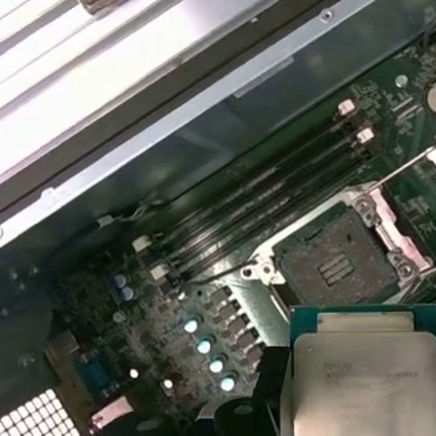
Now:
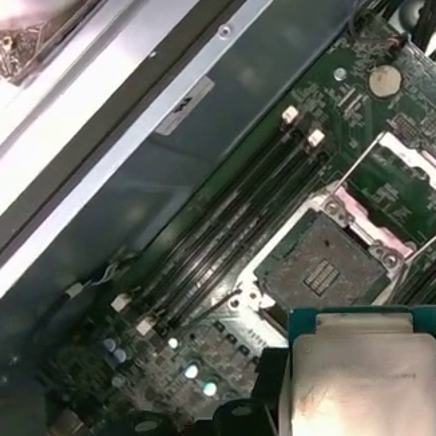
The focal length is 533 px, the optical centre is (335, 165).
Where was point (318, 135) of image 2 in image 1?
[368, 134]
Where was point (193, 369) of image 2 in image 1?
[192, 324]
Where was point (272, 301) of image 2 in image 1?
[283, 279]
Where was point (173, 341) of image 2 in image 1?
[180, 293]
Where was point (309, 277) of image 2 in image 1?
[324, 266]
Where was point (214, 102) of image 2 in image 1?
[284, 77]
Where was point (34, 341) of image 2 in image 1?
[55, 259]
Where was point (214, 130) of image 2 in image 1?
[275, 104]
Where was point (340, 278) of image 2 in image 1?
[353, 275]
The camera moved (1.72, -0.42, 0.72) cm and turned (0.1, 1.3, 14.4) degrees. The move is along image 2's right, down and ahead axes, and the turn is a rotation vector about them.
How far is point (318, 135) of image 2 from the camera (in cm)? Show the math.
In image 1: (368, 134)
Lens distortion: small
With the camera's turn undone = (368, 134) rotated by (-0.1, -1.3, -14.4) degrees = (347, 129)
Disparity in x = 347 - 318 = 29 px
Pixels from centre = 347 - 335 = 12 px
Depth = (focal length * move right - pixels from centre * move ahead) / disparity = (533 * 1.72 - 12 * 0.72) / 29 = (916.76 - 8.64) / 29 = 908.12 / 29 = 31.3 cm
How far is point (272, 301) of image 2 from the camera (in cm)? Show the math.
In image 1: (283, 279)
Lens distortion: small
With the camera's turn undone = (283, 279) rotated by (-0.1, -1.3, -14.4) degrees = (301, 291)
Disparity in x = 301 - 272 = 29 px
Pixels from centre = 301 - 335 = -34 px
Depth = (focal length * move right - pixels from centre * move ahead) / disparity = (533 * 1.72 - (-34) * 0.72) / 29 = (916.76 - (-24.48)) / 29 = 941.24 / 29 = 32.5 cm
